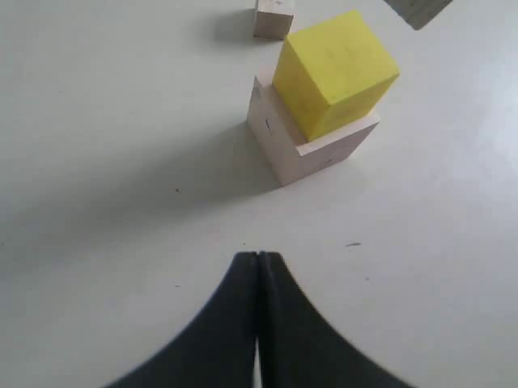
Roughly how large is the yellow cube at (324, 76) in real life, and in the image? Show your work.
Actual size ≈ 7.9 cm
Edge pixels: (284, 101), (380, 42)
Size in pixels = √((380 - 284)² + (101 - 42)²) = 113 px
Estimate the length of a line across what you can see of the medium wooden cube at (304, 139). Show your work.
Actual size ≈ 10.3 cm
Edge pixels: (248, 120), (349, 155)
Size in pixels = √((349 - 248)² + (155 - 120)²) = 107 px
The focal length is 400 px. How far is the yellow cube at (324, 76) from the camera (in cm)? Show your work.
Depth = focal length × actual size / size in pixels = 400 × 7.9 / 113 = 28.0 cm
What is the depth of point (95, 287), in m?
0.331
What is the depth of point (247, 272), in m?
0.100
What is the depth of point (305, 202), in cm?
38.1
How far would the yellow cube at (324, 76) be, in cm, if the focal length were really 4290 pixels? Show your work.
Depth = focal length × actual size / size in pixels = 4290 × 7.9 / 113 = 299.9 cm
